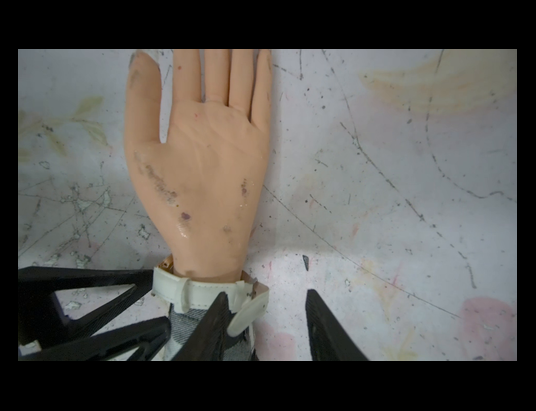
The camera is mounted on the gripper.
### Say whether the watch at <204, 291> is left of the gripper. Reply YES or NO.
YES

